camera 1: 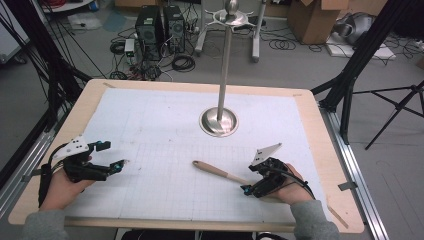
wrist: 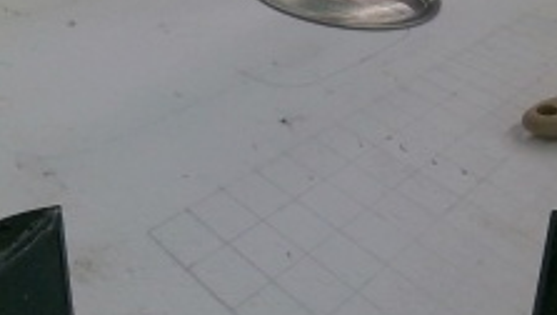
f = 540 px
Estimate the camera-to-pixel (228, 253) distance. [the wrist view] I'd say 20.2 centimeters.
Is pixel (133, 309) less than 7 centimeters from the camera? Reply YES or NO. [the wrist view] NO
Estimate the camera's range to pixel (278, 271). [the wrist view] I'd say 19.8 centimeters.
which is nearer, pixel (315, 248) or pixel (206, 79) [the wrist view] Closer: pixel (315, 248)
